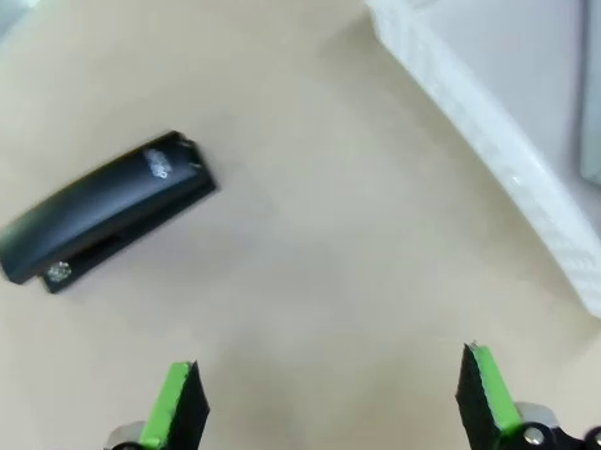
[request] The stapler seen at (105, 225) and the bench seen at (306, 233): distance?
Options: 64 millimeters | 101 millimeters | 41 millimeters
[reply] 101 millimeters
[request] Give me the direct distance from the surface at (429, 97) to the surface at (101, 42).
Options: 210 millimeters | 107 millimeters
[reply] 210 millimeters
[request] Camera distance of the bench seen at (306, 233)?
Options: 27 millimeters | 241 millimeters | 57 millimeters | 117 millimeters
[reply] 241 millimeters
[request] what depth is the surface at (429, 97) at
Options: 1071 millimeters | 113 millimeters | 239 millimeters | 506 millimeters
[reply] 239 millimeters
